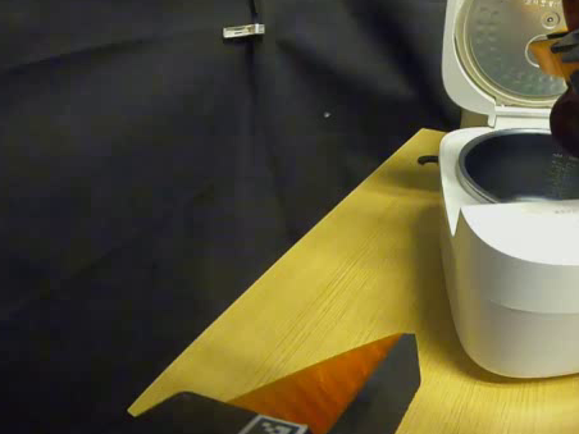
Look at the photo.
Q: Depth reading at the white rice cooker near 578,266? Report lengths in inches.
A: 7.3 inches
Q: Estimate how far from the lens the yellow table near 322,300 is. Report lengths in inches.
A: 17.6 inches
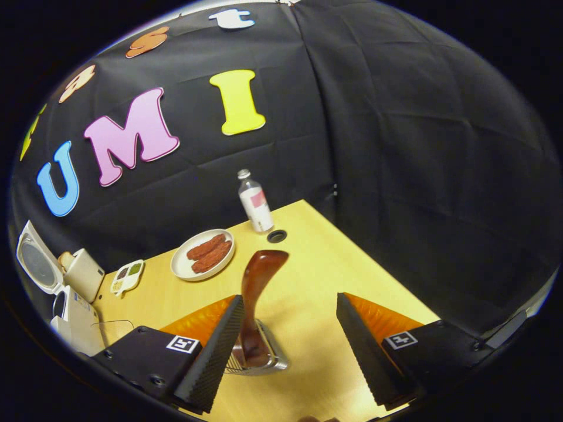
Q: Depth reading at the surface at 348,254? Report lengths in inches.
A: 14.5 inches
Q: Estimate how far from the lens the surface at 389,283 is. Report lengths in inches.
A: 10.7 inches
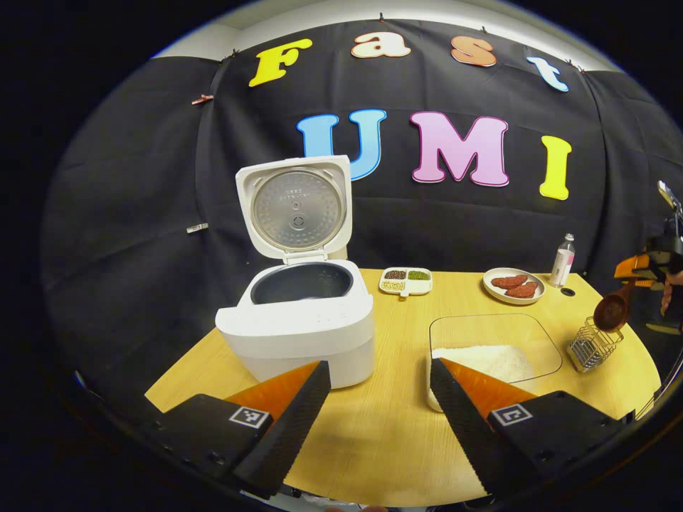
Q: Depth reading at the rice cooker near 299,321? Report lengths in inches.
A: 10.0 inches
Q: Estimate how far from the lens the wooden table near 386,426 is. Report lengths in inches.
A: 9.6 inches
